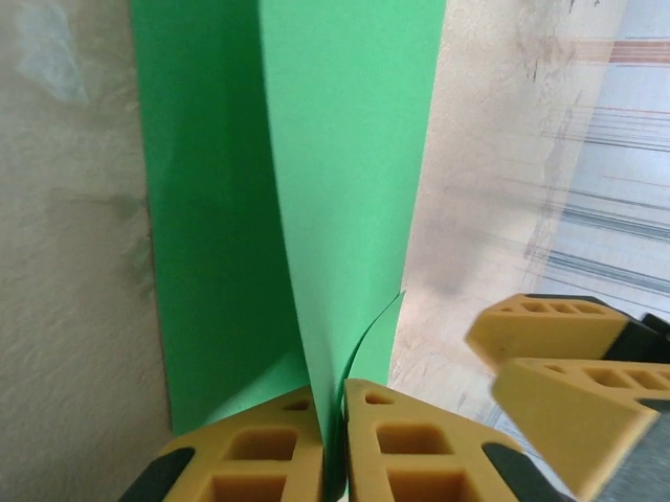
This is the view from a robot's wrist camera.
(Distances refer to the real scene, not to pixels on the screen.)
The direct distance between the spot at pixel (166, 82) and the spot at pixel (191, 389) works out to 59 mm.
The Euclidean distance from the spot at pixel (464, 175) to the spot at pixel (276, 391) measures 131 mm.
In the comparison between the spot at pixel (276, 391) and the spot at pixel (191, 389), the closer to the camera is the spot at pixel (191, 389).
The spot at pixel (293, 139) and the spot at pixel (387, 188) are 48 mm apart.
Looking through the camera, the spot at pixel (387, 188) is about 124 mm away.
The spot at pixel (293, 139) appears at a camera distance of 83 mm.
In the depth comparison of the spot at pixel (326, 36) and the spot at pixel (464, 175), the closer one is the spot at pixel (326, 36).
